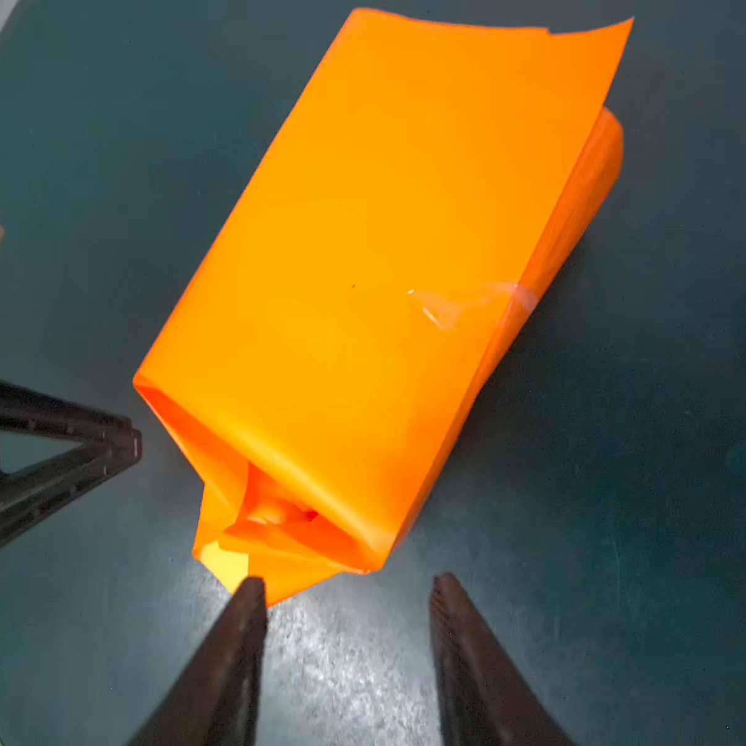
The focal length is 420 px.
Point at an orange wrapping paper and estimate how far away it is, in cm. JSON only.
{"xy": [436, 174], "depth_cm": 18.7}
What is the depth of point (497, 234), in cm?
17.4
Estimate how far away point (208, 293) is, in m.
0.203
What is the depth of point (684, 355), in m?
0.205
